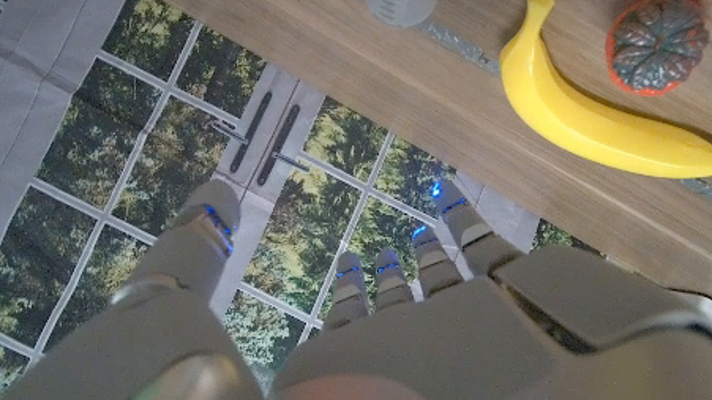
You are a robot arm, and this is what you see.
Q: Pick the nearer of the point at (x=60, y=133) and the yellow banana at (x=600, y=108).
A: the yellow banana at (x=600, y=108)
Q: How far away from the viewer does the point at (x=324, y=130) sit?
A: approx. 21.4 in
Q: How far does the yellow banana at (x=600, y=108) sit from the point at (x=70, y=211)?
A: approx. 25.8 in
Q: Depth estimate for the point at (x=333, y=117), please.
A: approx. 21.5 in
Q: From where the camera stands, is the point at (x=70, y=211) or the point at (x=351, y=78) closer?
A: the point at (x=351, y=78)
Q: Check: the point at (x=493, y=211) nearer than 40 in to camera? True or false?
A: true
Q: Distance of the point at (x=384, y=135) from the lens?
A: approx. 21.4 in
Q: Distance, the point at (x=351, y=78) to the point at (x=324, y=130)?
A: approx. 4.4 in
